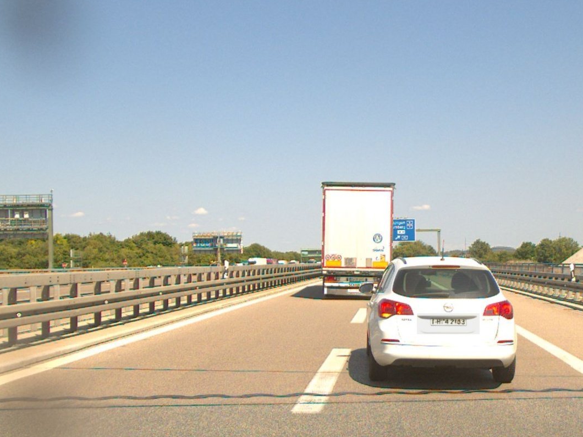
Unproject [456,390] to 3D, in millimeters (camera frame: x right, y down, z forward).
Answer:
(1875, 1865, 9918)

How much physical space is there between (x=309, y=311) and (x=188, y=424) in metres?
16.5

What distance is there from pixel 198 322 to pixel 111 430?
1227 cm

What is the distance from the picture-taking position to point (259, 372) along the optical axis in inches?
456

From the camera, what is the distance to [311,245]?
102 ft

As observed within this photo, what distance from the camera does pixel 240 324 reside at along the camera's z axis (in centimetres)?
1935

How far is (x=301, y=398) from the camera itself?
30.9 ft

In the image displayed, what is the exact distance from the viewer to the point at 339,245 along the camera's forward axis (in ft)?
103

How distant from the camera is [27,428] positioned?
7744 millimetres

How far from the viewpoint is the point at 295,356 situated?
13356 mm

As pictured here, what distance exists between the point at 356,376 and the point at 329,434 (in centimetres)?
373

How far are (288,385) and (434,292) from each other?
217 centimetres

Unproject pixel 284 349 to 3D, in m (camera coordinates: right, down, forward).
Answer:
(-0.12, 2.03, 14.38)

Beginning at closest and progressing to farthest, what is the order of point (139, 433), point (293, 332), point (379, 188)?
point (139, 433)
point (293, 332)
point (379, 188)

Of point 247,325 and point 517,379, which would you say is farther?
point 247,325

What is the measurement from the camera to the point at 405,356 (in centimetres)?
928

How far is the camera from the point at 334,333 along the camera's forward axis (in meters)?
17.3

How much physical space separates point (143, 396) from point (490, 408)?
12.2 ft

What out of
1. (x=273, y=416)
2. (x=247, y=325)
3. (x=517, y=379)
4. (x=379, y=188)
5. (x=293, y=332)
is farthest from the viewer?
(x=379, y=188)

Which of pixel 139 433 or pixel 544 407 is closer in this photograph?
pixel 139 433

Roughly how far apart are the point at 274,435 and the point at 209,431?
0.60m

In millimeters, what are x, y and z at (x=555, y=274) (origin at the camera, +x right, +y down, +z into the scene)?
(10228, 2048, 33821)

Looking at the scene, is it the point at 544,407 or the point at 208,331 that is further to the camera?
the point at 208,331
